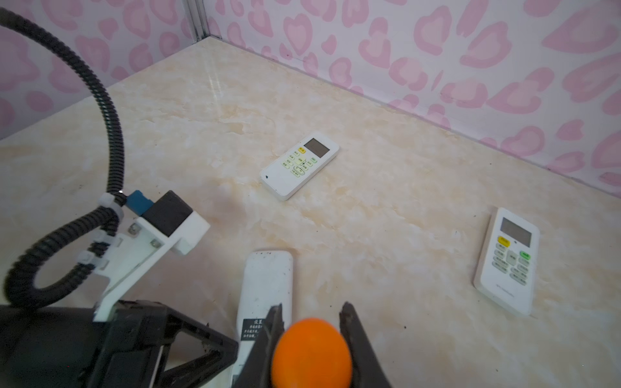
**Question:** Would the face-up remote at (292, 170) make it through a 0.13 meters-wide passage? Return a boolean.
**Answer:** True

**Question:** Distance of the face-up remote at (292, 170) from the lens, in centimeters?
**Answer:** 31.7

